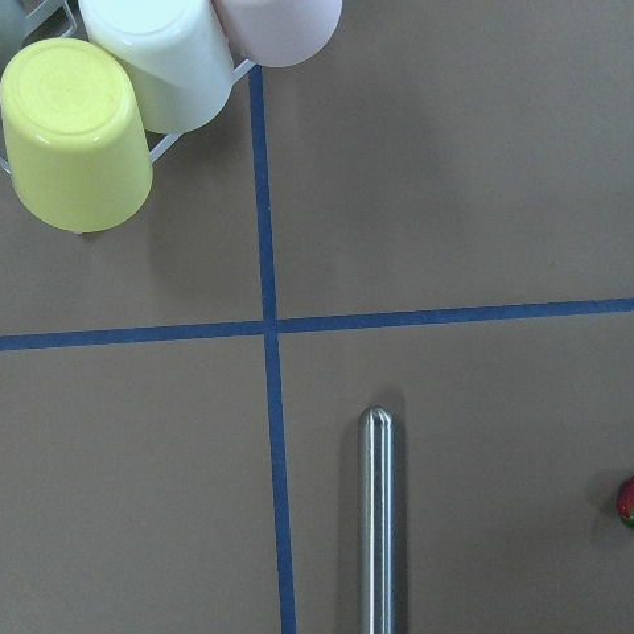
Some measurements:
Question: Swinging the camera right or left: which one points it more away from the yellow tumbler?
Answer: right

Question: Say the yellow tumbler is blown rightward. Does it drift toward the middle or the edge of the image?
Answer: the middle

